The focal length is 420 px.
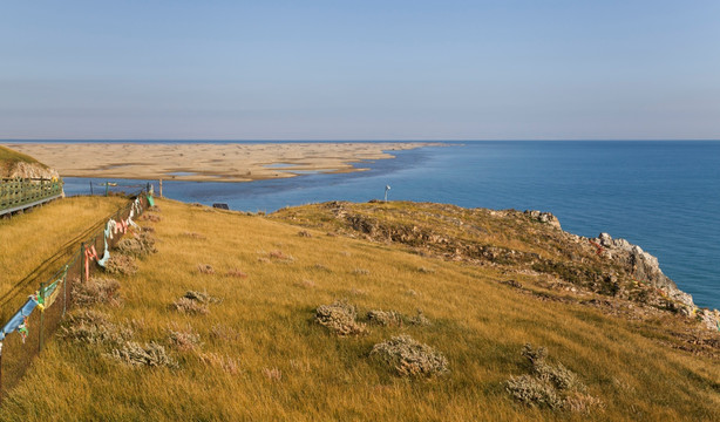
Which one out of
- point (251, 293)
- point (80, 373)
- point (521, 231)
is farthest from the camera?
point (521, 231)

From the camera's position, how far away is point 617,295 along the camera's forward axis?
25.1 m

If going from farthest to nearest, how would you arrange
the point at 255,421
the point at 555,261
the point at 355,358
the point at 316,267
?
the point at 555,261, the point at 316,267, the point at 355,358, the point at 255,421

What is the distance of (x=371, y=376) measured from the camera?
24.4 feet

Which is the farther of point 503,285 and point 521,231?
point 521,231

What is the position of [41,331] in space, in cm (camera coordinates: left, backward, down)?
(568, -748, 214)

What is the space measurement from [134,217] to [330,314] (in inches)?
656

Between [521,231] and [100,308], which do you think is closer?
[100,308]

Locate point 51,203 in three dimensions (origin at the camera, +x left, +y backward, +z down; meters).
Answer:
(20.12, -27.28, -0.50)

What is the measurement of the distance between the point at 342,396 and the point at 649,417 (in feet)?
17.0

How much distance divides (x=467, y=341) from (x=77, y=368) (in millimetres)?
7758

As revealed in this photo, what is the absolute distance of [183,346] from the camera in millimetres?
7848

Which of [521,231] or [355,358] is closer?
[355,358]

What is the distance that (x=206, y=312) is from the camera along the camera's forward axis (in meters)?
9.88

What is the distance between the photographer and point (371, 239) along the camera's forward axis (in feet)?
110

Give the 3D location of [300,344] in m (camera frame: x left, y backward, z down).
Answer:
(1.21, -8.58, 2.72)

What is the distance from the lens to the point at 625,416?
274 inches

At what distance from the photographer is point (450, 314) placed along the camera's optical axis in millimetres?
12320

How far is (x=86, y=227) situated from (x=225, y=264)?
353 inches

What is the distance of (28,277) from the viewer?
1162cm

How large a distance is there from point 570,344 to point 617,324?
6.35 m

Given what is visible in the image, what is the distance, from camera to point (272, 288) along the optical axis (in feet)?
42.4

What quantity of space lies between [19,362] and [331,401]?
194 inches
